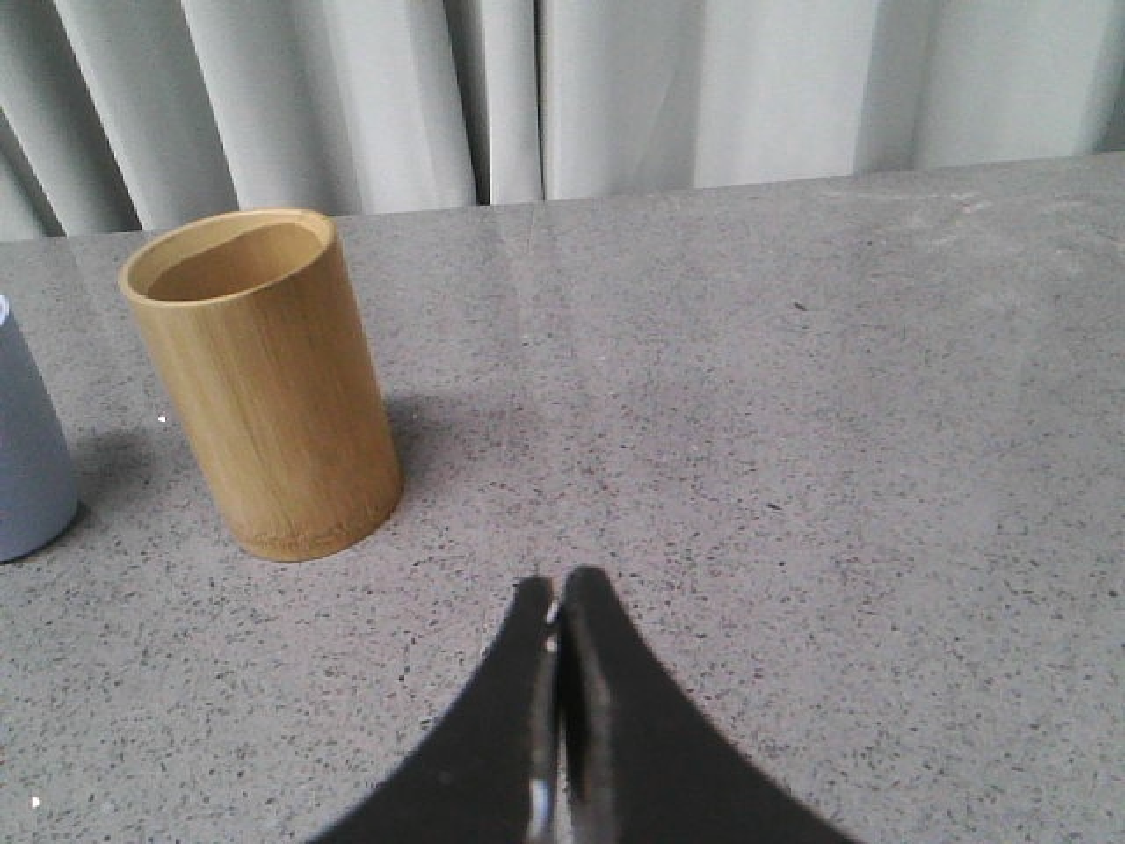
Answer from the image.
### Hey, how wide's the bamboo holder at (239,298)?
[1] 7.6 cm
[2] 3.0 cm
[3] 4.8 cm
1

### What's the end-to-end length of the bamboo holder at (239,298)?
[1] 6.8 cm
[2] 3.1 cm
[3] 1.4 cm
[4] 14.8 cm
4

